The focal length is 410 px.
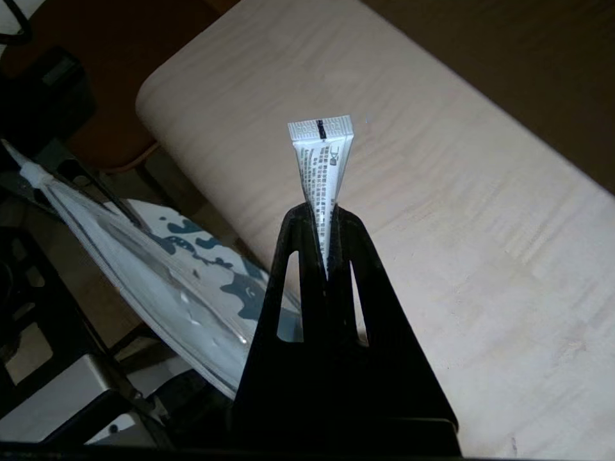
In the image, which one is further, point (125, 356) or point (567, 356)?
point (125, 356)

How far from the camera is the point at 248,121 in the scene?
13.34 inches

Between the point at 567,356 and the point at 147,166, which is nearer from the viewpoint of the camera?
the point at 567,356

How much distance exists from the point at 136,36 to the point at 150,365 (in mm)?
638

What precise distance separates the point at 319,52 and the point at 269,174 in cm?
11.7

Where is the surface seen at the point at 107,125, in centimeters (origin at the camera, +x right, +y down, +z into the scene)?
(-35.5, -18.8, 71.1)

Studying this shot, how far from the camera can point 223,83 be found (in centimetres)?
35.3

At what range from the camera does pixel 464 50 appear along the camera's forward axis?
0.34 meters

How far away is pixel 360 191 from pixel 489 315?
12.3 centimetres

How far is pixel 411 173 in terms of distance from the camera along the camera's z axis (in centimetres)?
31.2

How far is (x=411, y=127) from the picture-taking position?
0.32 meters

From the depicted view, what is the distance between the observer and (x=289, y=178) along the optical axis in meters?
0.32

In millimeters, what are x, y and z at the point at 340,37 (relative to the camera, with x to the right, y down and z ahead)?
(28, -165, 352)

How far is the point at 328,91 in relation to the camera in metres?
0.34

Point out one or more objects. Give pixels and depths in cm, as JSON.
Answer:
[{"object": "sachet", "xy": [322, 159], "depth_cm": 11.0}]

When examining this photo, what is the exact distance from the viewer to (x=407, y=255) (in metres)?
0.30

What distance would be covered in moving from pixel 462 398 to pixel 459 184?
14.7cm
